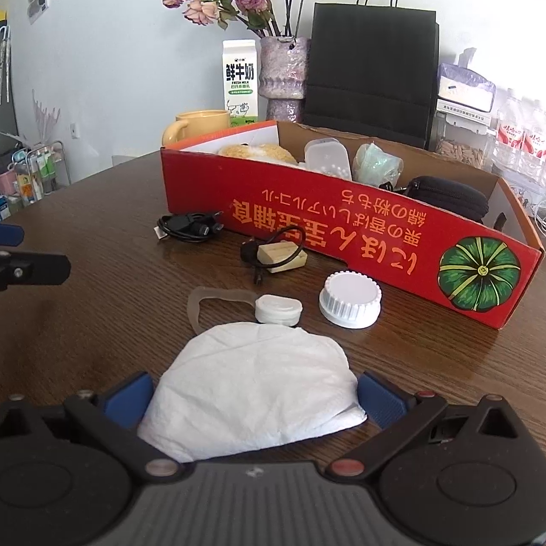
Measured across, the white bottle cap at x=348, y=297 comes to 0.039m.
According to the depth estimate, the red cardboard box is 0.177m from the camera.
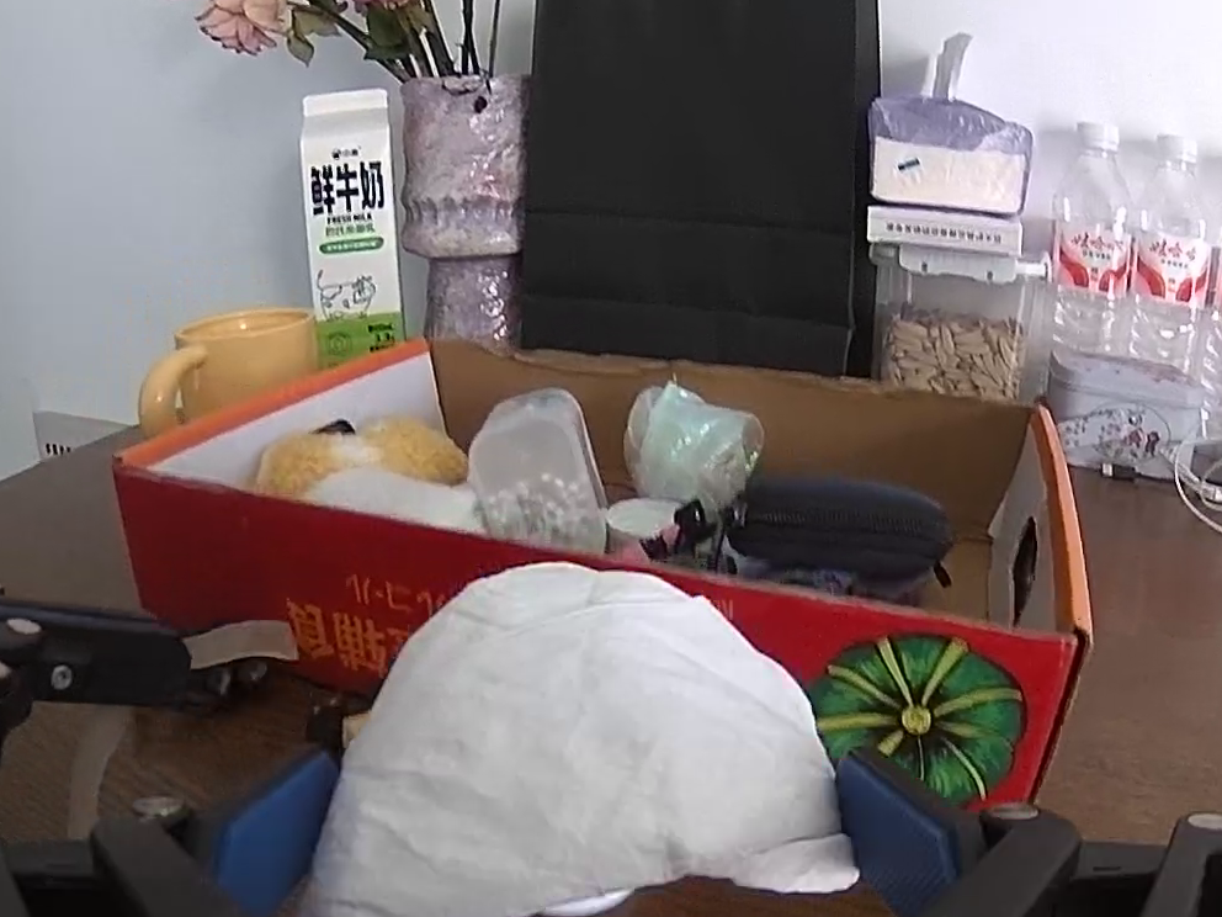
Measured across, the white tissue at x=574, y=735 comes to 0.072m.
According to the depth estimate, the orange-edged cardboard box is 0.299m from the camera.
